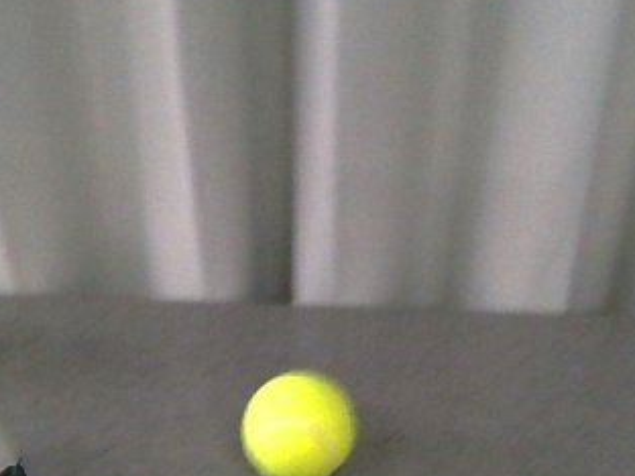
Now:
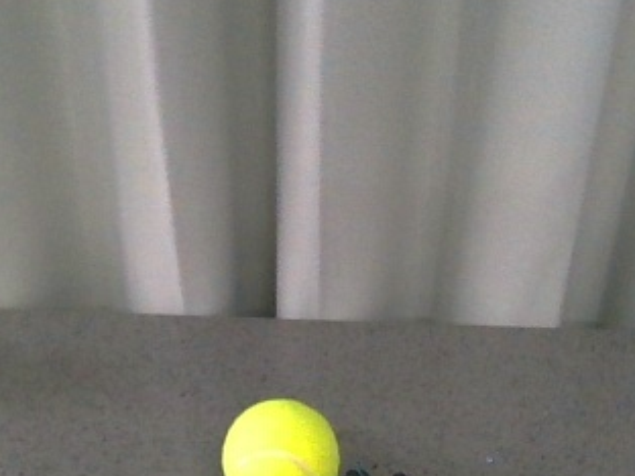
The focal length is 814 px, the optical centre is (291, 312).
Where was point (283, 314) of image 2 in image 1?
[300, 299]
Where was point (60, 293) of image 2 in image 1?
[84, 281]
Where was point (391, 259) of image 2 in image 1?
[404, 246]
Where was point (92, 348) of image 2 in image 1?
[116, 332]
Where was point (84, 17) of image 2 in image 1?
[110, 14]
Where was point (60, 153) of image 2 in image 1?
[85, 145]
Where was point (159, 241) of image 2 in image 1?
[181, 228]
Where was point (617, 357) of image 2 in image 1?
[623, 340]
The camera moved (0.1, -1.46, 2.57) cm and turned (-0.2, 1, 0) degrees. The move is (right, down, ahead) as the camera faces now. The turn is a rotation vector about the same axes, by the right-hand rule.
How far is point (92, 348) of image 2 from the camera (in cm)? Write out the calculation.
Match in image 1: (116, 332)
Lens distortion: small
With the camera's turn undone = (116, 332) rotated by (0.2, -1, 0) degrees = (101, 329)
Disparity in y = 329 − 348 = -19 px
Pixels from centre = 329 − 312 = 17 px
Depth = (focal length × move down − pixels from centre × move ahead) ÷ disparity = (814 × (-1.46) − 17 × 2.57) ÷ (-19) = (-1188.44 − 43.69) ÷ (-19) = -1232.13 ÷ (-19) = 64.8 cm
